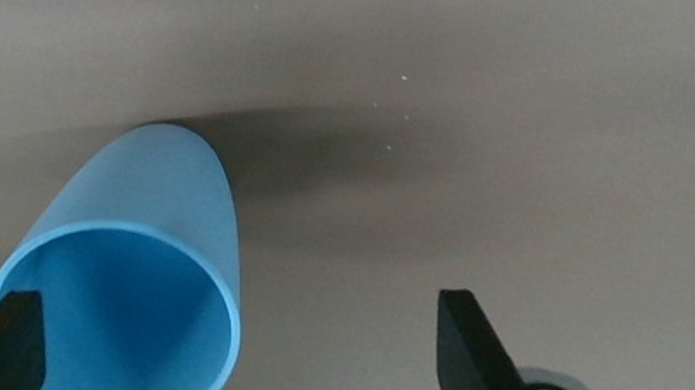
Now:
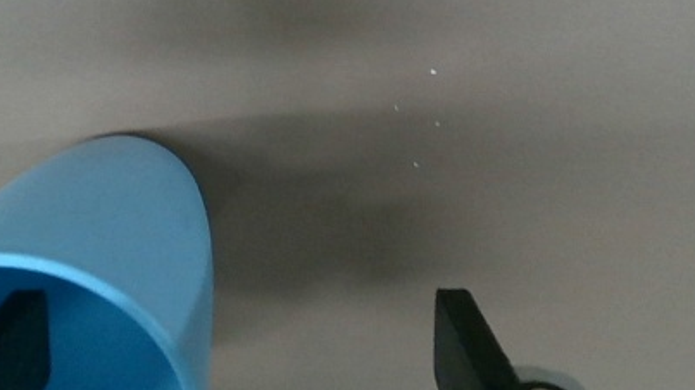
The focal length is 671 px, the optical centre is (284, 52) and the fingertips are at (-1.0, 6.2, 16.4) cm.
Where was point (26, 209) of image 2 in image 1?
[105, 186]
